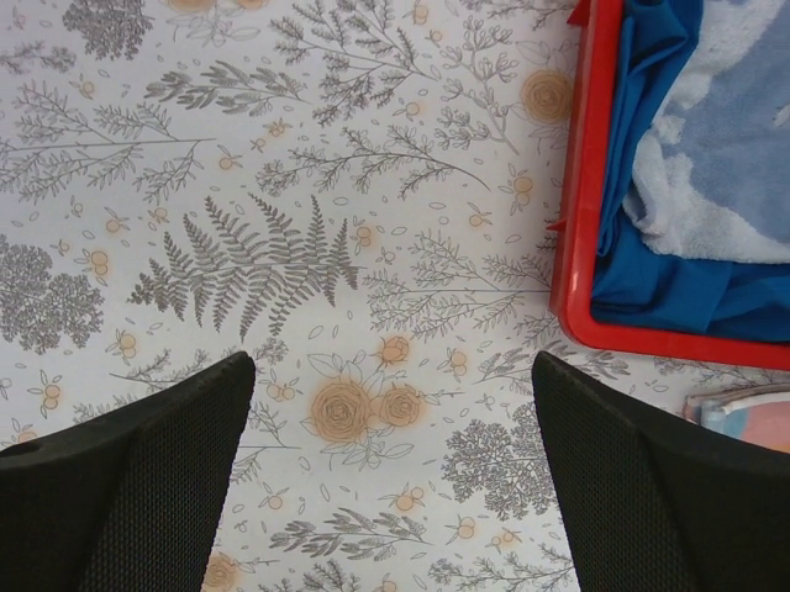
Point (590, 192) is 7.8 centimetres above the work surface.
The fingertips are 18.7 centimetres off the work surface.
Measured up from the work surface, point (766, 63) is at 6.7 centimetres.
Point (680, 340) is 7.9 centimetres above the work surface.
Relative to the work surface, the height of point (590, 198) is 7.8 centimetres.
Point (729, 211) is 4.7 centimetres above the work surface.
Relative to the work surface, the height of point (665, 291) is 4.9 centimetres.
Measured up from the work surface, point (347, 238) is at 0.0 centimetres.
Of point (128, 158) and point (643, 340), point (643, 340) is higher.
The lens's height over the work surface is 33.6 centimetres.
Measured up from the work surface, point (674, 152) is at 4.7 centimetres.
